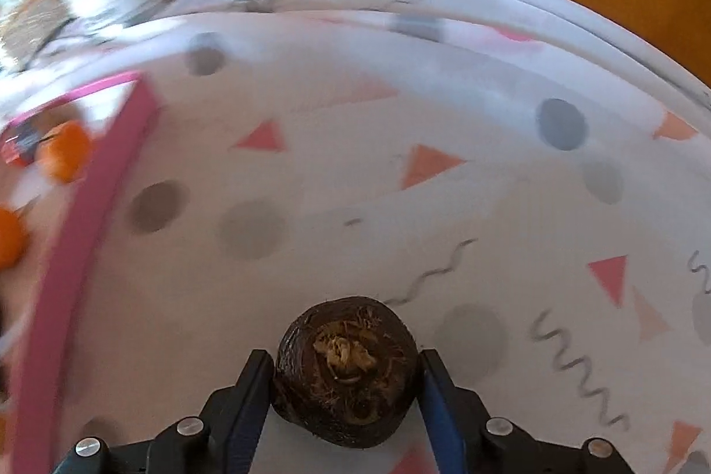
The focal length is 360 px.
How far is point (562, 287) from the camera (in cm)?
13.6
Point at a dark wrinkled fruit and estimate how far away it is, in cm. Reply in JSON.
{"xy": [345, 374], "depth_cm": 9.9}
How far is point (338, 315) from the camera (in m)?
0.110
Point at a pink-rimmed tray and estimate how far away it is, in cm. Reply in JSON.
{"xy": [42, 309], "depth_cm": 11.7}
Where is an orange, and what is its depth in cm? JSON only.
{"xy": [64, 149], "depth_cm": 15.3}
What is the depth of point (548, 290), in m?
0.136
